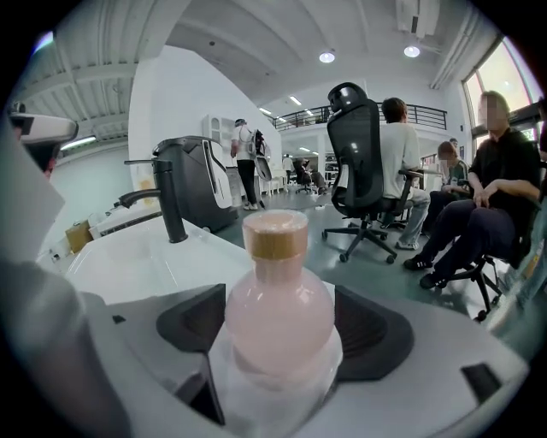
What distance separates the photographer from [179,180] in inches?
39.54

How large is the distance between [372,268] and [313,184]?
3533 millimetres

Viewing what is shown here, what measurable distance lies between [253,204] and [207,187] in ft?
3.81

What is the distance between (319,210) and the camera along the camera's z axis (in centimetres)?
211.8

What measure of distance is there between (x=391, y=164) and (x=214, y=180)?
1532mm

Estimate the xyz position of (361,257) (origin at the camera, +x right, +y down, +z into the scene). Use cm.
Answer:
(68.9, 28.3, 92.7)

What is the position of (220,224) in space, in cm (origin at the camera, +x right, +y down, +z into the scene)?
(-64.1, 2.5, 141.8)

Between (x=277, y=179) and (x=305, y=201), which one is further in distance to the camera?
(x=277, y=179)

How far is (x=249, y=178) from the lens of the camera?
215.6 cm

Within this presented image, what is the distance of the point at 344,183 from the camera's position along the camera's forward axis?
2.558 ft

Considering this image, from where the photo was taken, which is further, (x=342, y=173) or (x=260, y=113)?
(x=260, y=113)

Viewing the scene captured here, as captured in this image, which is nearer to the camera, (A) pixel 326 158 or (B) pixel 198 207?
(B) pixel 198 207

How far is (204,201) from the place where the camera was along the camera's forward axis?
1.21 m

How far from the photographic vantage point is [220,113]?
2201 mm

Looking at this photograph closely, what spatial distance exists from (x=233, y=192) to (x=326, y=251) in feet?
6.75

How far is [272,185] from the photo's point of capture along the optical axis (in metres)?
3.74

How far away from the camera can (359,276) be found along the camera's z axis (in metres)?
0.74
